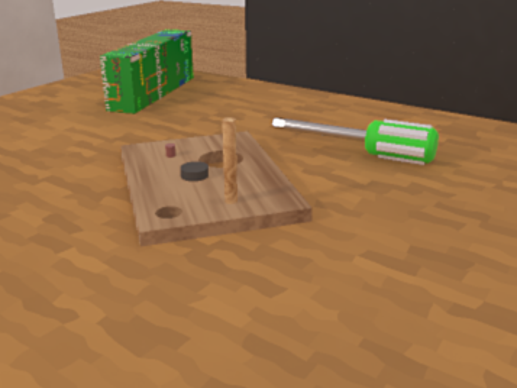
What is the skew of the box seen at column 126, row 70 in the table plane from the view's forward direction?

19 deg

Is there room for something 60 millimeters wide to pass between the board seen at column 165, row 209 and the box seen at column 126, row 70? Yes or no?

yes

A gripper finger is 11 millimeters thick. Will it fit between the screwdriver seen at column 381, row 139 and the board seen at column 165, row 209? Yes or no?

yes

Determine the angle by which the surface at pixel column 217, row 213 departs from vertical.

89 deg

